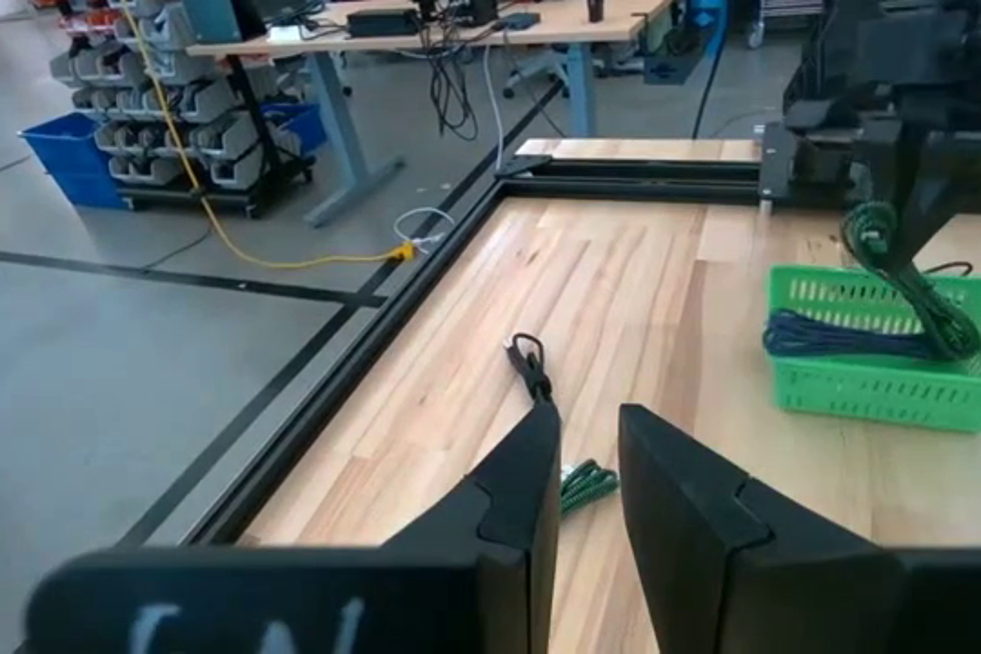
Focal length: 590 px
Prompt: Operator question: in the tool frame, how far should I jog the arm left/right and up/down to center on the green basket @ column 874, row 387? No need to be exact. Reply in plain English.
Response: The sideways and vertical offset from the gripper's axis to the green basket @ column 874, row 387 is 8 in to the right and 4 in down.

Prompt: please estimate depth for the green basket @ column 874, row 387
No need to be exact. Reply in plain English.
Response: Seen from the camera, the green basket @ column 874, row 387 lies at a depth of 15 in.

